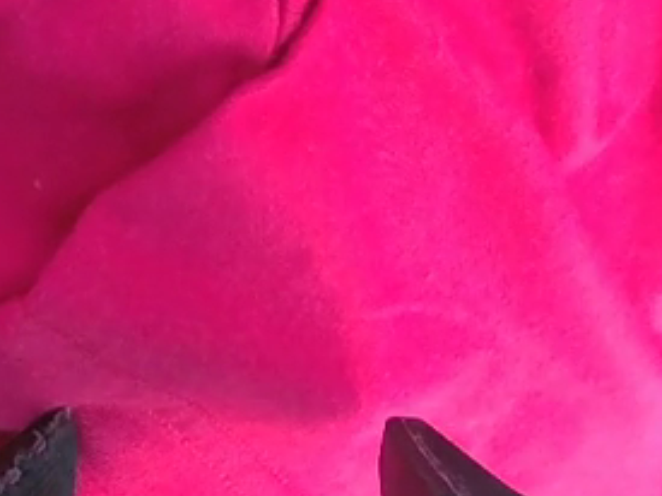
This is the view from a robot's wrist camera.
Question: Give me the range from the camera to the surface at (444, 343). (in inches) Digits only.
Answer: 6.5

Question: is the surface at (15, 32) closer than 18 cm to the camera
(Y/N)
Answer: Y.

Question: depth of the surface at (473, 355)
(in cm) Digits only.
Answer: 17.1

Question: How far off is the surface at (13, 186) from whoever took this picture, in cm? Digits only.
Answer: 12.7

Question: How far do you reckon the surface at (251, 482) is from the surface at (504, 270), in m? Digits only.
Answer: 0.057

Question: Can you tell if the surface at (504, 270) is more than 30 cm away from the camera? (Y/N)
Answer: N.

